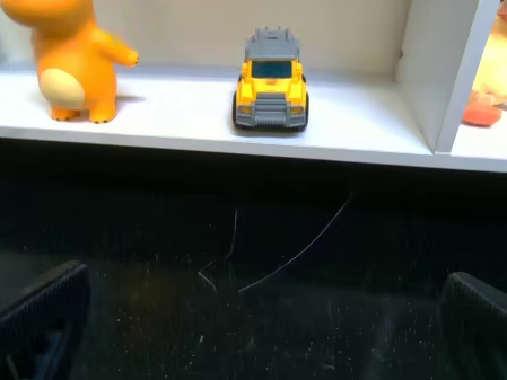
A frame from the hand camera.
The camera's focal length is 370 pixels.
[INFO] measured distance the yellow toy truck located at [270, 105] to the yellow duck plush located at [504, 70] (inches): 8.5
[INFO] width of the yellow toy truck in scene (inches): 2.0
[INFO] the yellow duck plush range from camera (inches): 12.5
